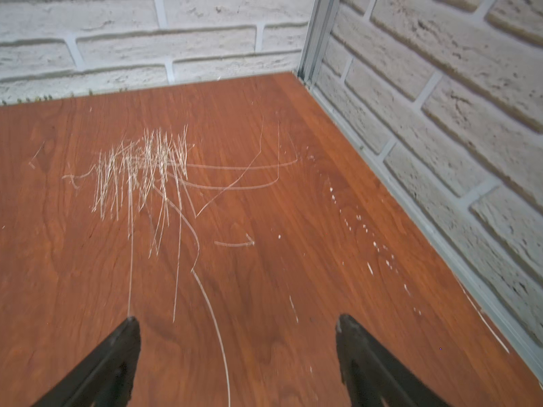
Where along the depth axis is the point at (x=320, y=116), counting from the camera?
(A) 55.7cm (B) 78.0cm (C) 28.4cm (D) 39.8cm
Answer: D
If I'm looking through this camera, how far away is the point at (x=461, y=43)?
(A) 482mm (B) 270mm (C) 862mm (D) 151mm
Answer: B
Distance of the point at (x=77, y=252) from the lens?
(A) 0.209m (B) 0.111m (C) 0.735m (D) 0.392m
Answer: A
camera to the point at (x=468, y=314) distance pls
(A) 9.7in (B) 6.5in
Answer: A
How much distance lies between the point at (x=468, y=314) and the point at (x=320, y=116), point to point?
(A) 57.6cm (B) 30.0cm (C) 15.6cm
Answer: B
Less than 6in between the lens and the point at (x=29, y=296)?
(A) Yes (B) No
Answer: B
